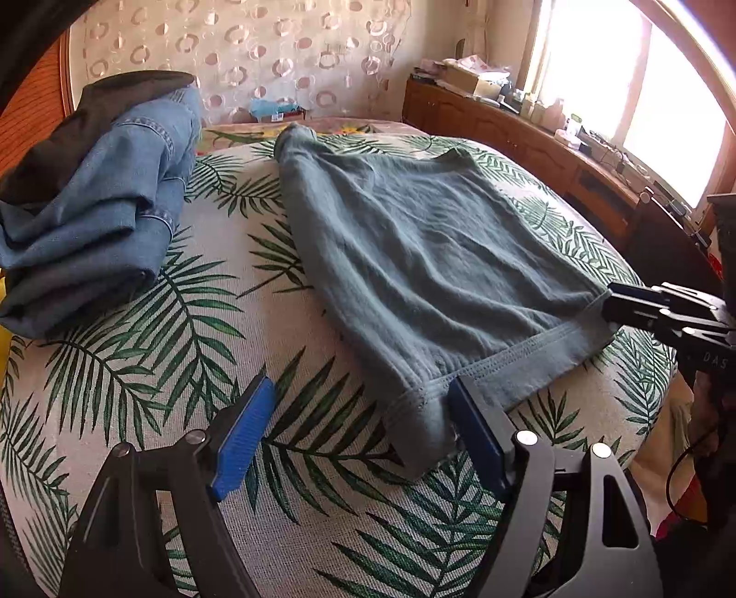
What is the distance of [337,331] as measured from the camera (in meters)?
0.14

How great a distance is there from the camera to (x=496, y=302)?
151 millimetres

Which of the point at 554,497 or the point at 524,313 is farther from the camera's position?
the point at 524,313

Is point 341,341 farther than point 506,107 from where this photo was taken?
No

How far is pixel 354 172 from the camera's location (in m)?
0.23

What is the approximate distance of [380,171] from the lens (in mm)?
239

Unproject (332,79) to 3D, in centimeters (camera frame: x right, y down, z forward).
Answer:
(-19.1, -154.7, 143.4)

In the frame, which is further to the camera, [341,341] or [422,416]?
[341,341]

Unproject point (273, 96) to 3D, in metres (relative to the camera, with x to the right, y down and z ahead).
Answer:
(-0.569, -1.401, 1.410)

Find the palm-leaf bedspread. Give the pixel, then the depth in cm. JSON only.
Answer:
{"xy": [161, 331], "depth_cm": 13.0}

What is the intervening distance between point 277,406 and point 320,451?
2.7cm

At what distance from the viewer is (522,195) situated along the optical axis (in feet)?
0.96

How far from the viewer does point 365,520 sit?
9.0 cm

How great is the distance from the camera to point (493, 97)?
1242mm

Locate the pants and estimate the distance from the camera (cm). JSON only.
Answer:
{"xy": [414, 258], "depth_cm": 16.6}

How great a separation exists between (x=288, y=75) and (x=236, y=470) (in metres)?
2.06

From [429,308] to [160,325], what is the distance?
15.0cm

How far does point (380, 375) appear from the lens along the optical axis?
11.9 centimetres

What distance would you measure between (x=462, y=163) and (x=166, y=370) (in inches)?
12.72
